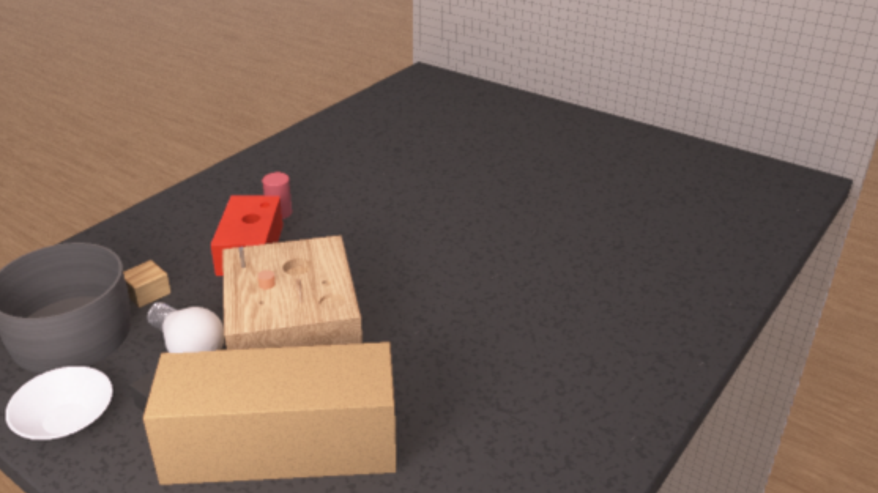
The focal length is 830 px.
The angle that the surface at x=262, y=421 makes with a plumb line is 0°.
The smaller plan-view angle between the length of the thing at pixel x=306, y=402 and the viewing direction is 84°.
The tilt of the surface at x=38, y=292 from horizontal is 85°.
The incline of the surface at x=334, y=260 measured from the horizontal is 0°.
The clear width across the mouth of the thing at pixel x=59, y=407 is 8.7cm.
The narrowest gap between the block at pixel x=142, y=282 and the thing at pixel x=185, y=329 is 5.6cm.
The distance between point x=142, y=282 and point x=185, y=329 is 13.3cm.
